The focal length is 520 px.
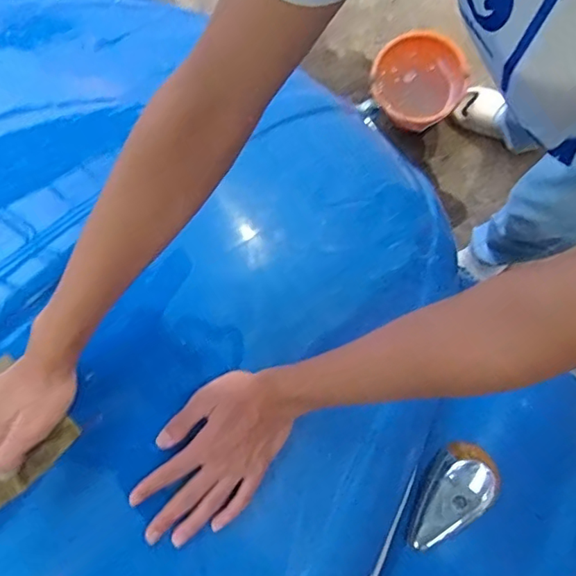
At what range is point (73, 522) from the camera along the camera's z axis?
48.6 cm

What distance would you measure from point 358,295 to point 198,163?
299 mm

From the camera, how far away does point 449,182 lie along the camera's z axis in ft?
4.685

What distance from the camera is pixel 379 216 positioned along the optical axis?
70.0 cm

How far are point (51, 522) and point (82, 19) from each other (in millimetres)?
677

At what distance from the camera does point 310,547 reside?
527 mm

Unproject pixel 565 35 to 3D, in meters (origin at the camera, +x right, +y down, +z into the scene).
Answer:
(0.145, -0.132, 0.273)

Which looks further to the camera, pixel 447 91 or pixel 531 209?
pixel 447 91

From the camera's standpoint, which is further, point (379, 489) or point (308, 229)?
point (308, 229)

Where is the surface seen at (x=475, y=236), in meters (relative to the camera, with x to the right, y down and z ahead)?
(0.466, -0.127, 1.300)

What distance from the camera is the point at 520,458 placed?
2.244 ft

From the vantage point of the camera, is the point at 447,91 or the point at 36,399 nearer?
the point at 36,399

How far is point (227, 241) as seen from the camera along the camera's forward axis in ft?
1.959

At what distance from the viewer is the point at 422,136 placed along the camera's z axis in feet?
4.636

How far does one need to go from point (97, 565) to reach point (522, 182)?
82.1cm

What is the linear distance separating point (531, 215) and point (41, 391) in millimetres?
748

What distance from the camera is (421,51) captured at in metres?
1.320

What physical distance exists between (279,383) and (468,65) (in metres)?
1.173

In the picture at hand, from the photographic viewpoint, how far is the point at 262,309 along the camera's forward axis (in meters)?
0.588

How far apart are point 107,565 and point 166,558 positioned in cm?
5.3

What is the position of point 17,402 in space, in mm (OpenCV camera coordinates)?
(-228, 97, 441)

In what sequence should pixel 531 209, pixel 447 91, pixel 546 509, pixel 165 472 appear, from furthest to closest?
pixel 447 91
pixel 531 209
pixel 546 509
pixel 165 472

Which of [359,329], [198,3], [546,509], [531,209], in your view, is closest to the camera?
[359,329]
